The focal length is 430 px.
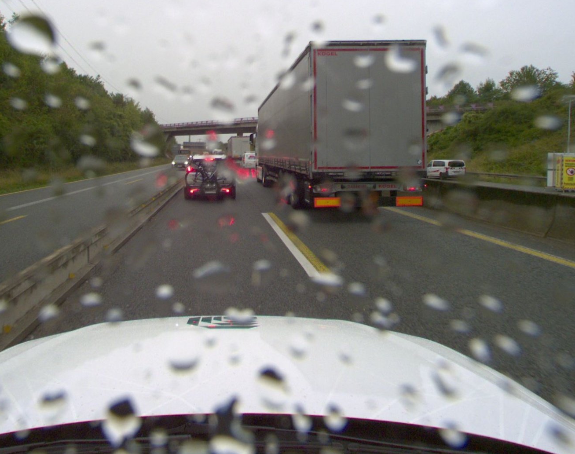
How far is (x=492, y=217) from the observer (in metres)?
10.2

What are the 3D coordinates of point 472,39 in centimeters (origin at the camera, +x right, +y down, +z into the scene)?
(370, -380, 892)

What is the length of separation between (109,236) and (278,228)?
3647mm

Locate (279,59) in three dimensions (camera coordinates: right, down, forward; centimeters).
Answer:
(-19, -357, 887)

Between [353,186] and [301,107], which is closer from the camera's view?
[301,107]

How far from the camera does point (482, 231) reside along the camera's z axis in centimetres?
928

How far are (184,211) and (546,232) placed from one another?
26.2 ft

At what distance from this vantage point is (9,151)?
2386cm

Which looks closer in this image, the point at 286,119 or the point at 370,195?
the point at 286,119

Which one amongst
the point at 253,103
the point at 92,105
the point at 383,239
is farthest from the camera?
the point at 92,105

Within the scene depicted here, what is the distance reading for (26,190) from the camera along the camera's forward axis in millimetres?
17809

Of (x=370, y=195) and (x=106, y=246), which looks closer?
(x=106, y=246)

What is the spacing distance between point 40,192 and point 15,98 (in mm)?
18142

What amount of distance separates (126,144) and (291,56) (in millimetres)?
51055

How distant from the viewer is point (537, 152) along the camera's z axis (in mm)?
43677

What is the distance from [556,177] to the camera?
31007 millimetres

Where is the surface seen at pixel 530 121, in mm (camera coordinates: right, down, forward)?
(26409, -11935, 51322)

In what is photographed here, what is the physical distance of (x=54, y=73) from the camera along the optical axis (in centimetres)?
4270

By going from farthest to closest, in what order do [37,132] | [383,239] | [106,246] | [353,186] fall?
[37,132]
[353,186]
[383,239]
[106,246]

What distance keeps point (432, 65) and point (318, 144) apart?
2.94 m

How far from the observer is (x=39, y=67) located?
34.3 meters

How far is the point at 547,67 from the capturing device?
7151 cm

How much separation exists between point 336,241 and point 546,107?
55.0 meters
